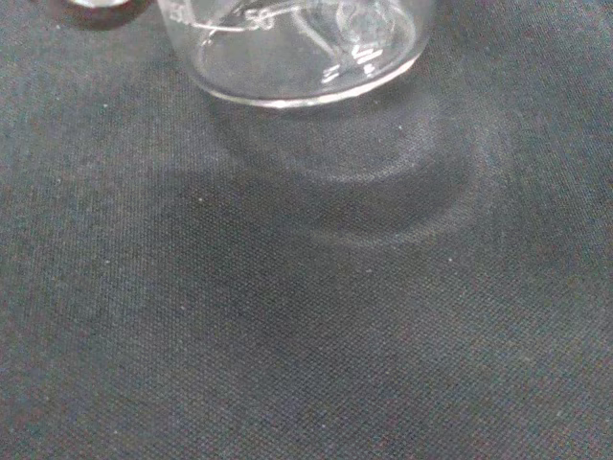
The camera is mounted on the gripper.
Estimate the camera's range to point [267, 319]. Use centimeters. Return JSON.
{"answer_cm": 12.0}
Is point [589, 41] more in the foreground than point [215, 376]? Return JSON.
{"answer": false}
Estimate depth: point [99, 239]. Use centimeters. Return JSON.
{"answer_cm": 12.8}
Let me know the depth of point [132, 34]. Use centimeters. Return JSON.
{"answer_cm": 16.2}
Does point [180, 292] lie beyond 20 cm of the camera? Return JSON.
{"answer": false}
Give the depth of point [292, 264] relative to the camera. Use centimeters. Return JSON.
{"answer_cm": 12.7}
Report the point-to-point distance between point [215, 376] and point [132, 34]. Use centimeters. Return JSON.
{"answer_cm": 10.1}
